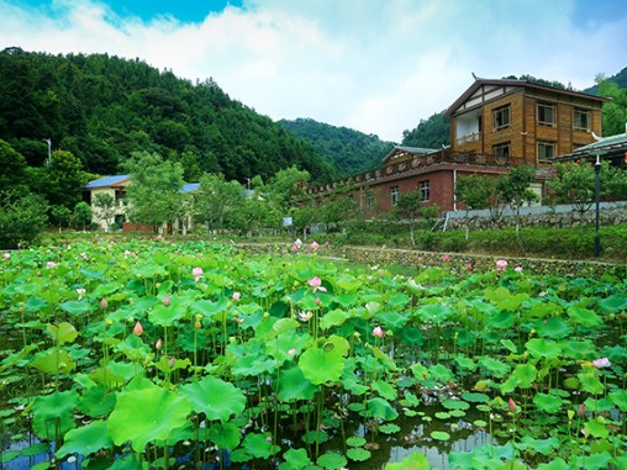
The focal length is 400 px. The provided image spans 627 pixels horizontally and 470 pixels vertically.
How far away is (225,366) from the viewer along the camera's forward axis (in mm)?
2149

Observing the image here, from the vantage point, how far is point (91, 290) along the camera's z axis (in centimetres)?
481

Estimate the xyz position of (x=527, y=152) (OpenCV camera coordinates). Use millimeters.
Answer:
(10139, -3913, 18266)

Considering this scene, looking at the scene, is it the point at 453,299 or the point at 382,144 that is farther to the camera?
the point at 382,144

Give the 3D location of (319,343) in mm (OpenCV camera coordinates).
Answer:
(33, 581, 2133)

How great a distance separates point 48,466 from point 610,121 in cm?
2987

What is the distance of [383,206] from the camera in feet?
63.9

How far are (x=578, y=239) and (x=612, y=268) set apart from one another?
6.39ft

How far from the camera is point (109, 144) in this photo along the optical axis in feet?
134

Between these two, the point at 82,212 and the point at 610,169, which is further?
the point at 82,212

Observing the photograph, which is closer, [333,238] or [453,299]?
[453,299]

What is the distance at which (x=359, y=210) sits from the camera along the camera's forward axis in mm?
19926

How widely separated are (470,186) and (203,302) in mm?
12692

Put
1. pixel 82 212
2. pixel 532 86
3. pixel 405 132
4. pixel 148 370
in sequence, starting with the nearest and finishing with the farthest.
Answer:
pixel 148 370, pixel 532 86, pixel 82 212, pixel 405 132

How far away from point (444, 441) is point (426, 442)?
0.11 metres

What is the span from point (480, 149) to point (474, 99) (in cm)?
290

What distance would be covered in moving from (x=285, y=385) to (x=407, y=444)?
2.86 ft

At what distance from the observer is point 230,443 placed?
5.88 ft

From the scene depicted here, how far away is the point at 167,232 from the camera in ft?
95.0

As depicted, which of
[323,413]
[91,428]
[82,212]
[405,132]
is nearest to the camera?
[91,428]

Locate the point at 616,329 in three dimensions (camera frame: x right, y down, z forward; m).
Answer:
(3.61, 1.13, 4.53)

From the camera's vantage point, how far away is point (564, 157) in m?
15.4

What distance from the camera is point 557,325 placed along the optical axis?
118 inches
